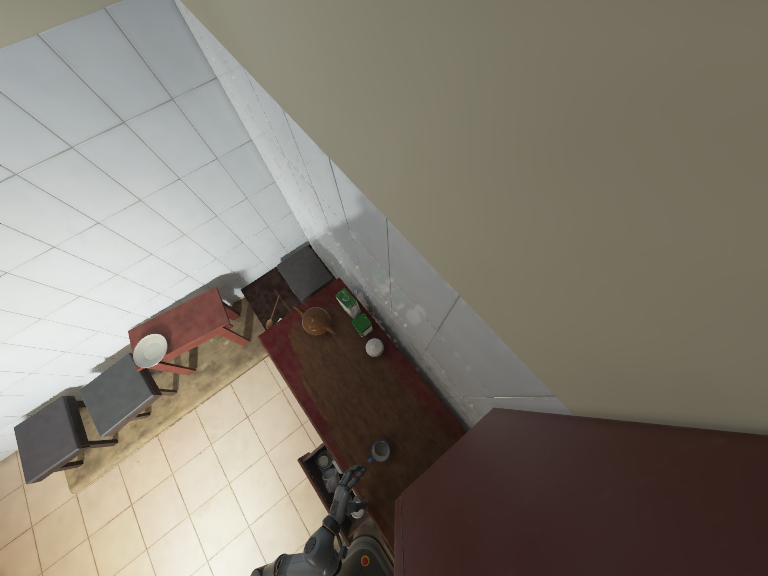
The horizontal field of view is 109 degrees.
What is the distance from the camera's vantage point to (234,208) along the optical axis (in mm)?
1692

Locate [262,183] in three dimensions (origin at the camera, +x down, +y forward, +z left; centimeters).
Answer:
(-63.2, 168.5, 73.5)

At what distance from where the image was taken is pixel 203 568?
177.0cm

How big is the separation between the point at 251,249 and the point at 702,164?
2.221 metres

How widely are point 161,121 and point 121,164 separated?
255mm

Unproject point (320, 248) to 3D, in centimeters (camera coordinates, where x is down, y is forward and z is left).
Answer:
(-27.7, 195.3, 44.5)

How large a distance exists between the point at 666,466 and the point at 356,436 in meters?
1.223

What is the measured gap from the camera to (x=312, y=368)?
1386 mm

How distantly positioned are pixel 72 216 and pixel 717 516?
1.932 meters

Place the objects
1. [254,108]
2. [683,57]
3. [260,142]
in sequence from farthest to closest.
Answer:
[260,142] → [254,108] → [683,57]

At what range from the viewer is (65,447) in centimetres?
175.3

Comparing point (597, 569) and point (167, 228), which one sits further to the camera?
point (167, 228)

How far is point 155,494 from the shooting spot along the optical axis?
192.9 cm

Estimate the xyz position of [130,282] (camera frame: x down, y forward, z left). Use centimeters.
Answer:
(-3.2, 162.5, 147.9)

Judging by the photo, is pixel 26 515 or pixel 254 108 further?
pixel 26 515

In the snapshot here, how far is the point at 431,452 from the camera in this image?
123.1 centimetres

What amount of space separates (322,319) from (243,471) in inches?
57.30

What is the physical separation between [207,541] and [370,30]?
2.709 meters

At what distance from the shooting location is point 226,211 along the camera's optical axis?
167.3cm

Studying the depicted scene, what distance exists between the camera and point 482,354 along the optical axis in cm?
55.7

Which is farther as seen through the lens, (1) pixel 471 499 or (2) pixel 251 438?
(2) pixel 251 438

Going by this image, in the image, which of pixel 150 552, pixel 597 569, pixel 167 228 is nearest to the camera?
pixel 597 569

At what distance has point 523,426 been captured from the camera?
488 mm
